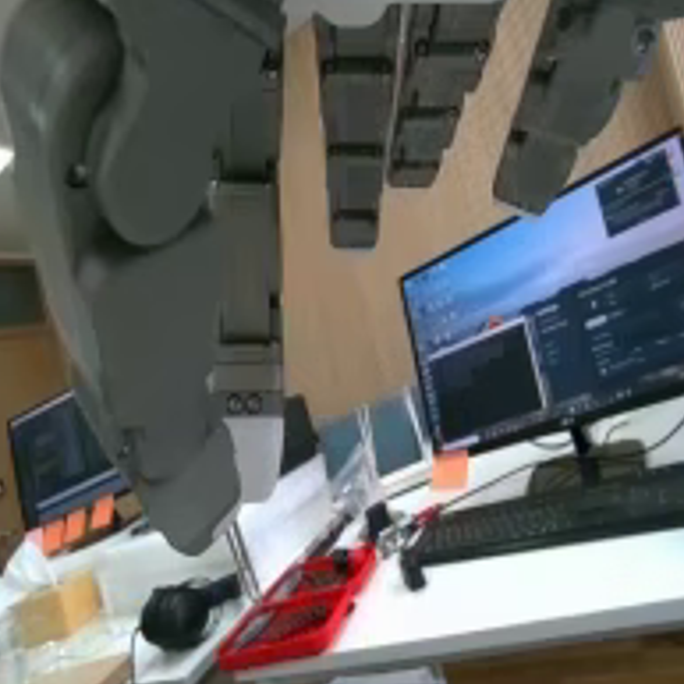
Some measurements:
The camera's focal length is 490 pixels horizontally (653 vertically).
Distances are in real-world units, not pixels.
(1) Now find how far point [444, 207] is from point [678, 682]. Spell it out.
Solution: Six feet.
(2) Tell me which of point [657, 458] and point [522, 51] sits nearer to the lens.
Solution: Point [657, 458].
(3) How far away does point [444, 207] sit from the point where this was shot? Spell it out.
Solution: Eight feet.
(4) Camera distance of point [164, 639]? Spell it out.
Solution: Three feet.
